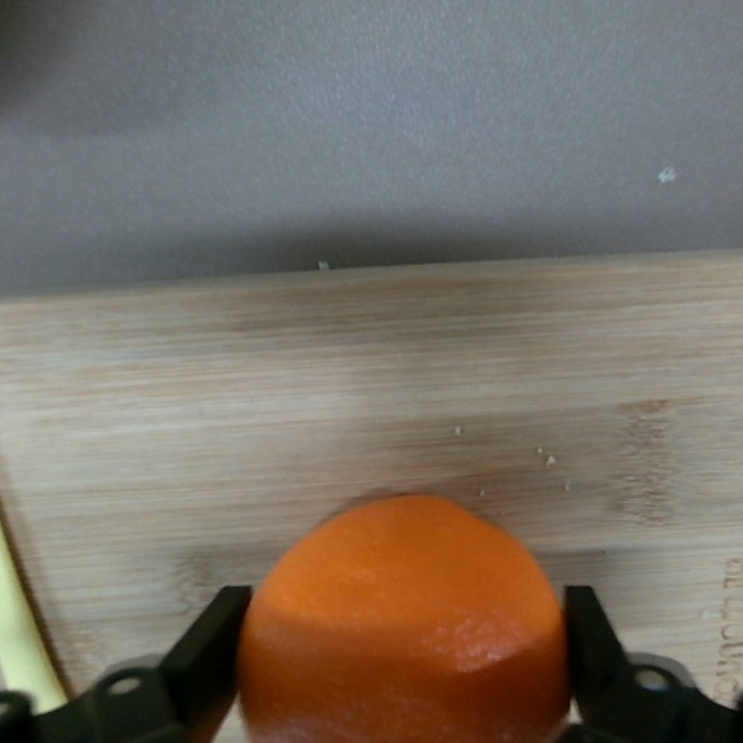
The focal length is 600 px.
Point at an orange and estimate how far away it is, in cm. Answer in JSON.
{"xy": [407, 623], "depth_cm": 11.7}
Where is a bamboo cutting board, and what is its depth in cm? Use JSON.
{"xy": [643, 414], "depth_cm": 15.3}
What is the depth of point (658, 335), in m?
0.147
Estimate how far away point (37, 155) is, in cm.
14.1
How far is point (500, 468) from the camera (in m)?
0.156
